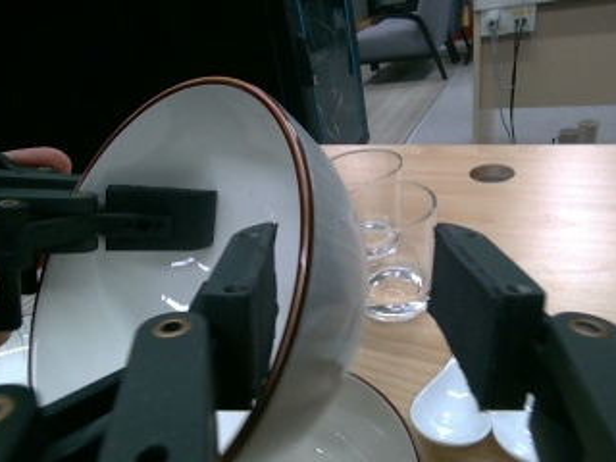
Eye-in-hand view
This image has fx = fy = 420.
<question>At what distance from the camera does the point at 607,87 appear? I need it in metres. Answer in JSON.</question>
<answer>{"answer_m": 1.37}</answer>
<question>How much distance lies between the point at 170,72 and the point at 391,131, point to point? I need it in metres. Answer in JSON.</question>
<answer>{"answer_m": 1.46}</answer>
<question>How much more distant from the viewpoint is the point at 170,72 than the point at 428,410? I need it in metres. Answer in JSON.</question>
<answer>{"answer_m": 1.18}</answer>
<question>Checking: how far is the point at 258,64 from my camera right now? I need it in metres. Answer in JSON.</question>
<answer>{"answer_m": 1.47}</answer>
<question>Find out if the point at 391,131 is farther than 5 m from the camera
Answer in JSON.</question>
<answer>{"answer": false}</answer>
<question>The point at 572,47 or the point at 401,255, farther from camera? Answer in JSON.</question>
<answer>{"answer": "point at 572,47"}</answer>
